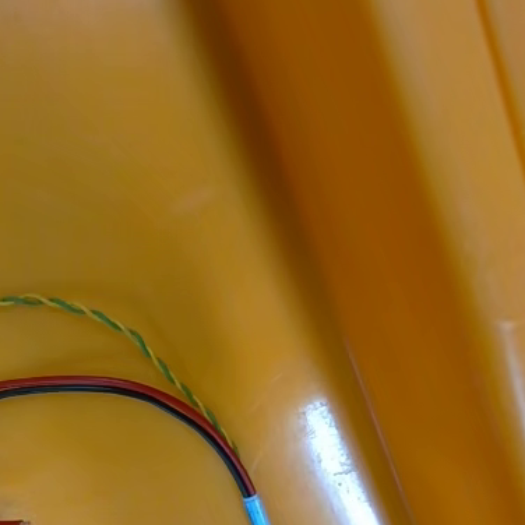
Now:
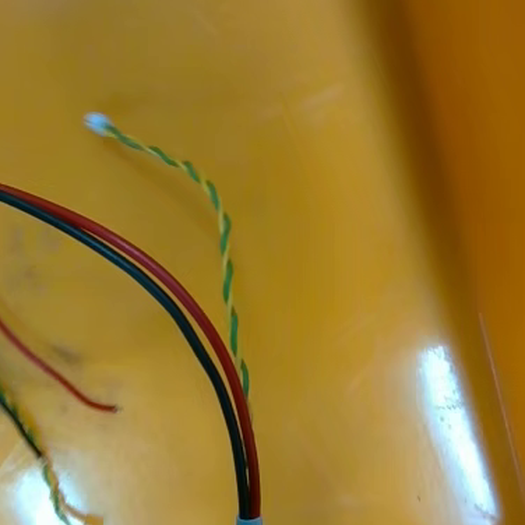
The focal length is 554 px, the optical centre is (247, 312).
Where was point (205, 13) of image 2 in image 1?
[76, 124]
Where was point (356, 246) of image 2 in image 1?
[242, 331]
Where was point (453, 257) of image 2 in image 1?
[330, 332]
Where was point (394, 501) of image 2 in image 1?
out of view
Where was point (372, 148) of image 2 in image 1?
[246, 240]
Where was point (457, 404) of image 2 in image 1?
[351, 468]
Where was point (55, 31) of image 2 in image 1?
out of view
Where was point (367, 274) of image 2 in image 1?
[255, 356]
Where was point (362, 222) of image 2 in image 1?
[245, 309]
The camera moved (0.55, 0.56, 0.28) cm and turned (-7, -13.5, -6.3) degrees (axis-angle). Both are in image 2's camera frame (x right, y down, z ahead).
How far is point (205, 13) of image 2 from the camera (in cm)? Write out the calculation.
In image 1: (76, 124)
Lens distortion: small
Without the rotation = (76, 124) rotated by (7, 13.5, 6.3) degrees = (232, 43)
Parallax in y = 43 - 13 = 30 px
Pixels from centre = 43 - 312 = -269 px
Depth = (focal length × move down - pixels from centre × move ahead) / parallax = (554 × 0.56 - (-269) × 0.28) / 30 = (310.24 - (-75.32)) / 30 = 385.56 / 30 = 12.9 cm
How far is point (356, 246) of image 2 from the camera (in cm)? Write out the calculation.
In image 1: (242, 331)
Lens distortion: small
Without the rotation = (242, 331) rotated by (7, 13.5, 6.3) degrees = (376, 269)
Parallax in y = 269 - 246 = 23 px
Pixels from centre = 269 - 312 = -43 px
Depth = (focal length × move down - pixels from centre × move ahead) / parallax = (554 × 0.56 - (-43) × 0.28) / 23 = (310.24 - (-12.04)) / 23 = 322.28 / 23 = 14.0 cm
